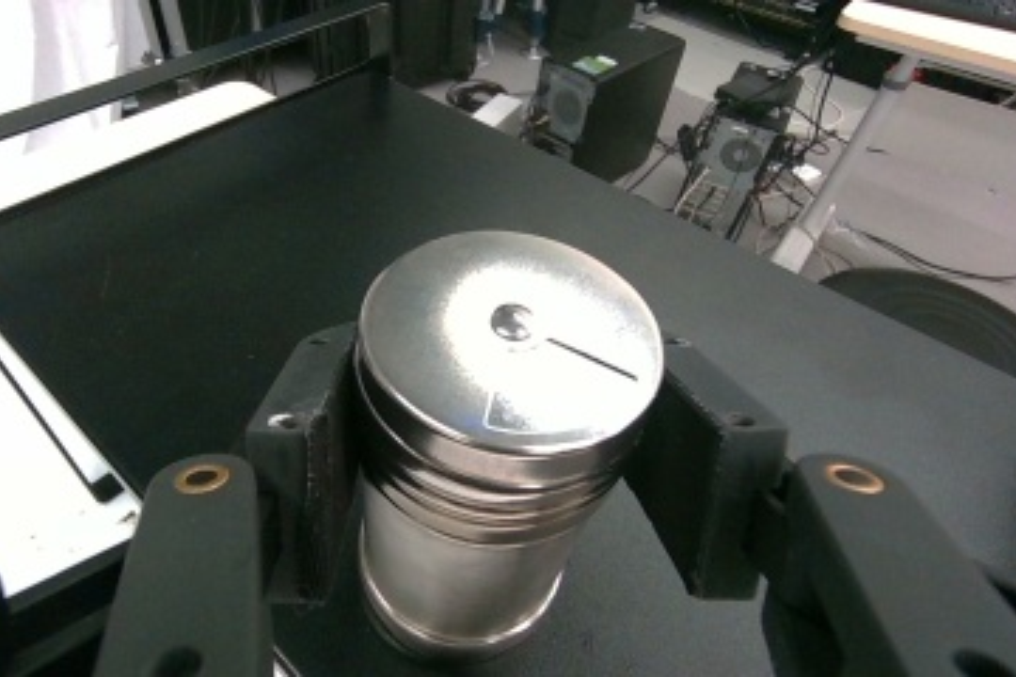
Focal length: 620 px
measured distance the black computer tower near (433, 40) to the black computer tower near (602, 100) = 77.0 centimeters.
